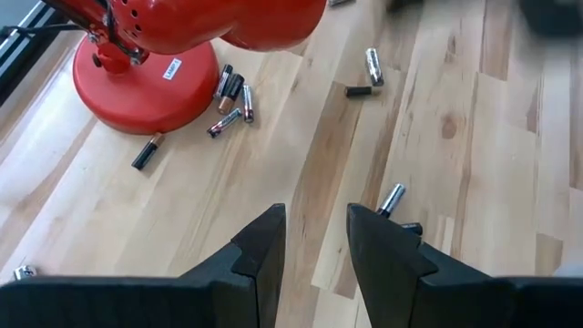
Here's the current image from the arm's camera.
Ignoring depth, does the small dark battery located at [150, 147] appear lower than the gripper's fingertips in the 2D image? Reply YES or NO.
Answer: NO.
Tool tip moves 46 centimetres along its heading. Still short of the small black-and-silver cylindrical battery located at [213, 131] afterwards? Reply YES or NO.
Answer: NO.
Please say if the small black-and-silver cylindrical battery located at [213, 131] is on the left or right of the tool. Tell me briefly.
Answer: Hmm, left.
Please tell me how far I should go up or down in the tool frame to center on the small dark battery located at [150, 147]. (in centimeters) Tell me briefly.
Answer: Shift 2.8 centimetres down.
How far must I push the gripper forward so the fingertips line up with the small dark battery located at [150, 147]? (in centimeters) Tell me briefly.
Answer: Roughly 19.1 centimetres.
